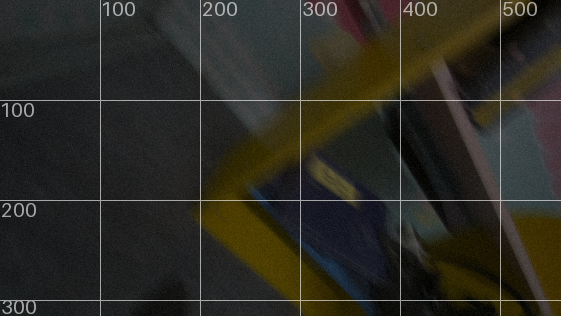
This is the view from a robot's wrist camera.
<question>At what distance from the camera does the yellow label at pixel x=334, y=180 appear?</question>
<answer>14.2 inches</answer>
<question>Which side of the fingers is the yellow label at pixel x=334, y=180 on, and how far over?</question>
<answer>Right: 3.7 inches</answer>
